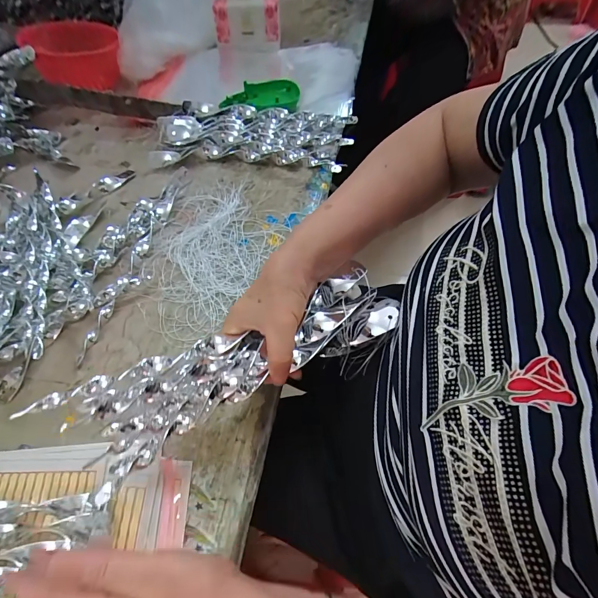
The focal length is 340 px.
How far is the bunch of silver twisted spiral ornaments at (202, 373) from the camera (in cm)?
29.6
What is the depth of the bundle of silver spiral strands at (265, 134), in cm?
55.4
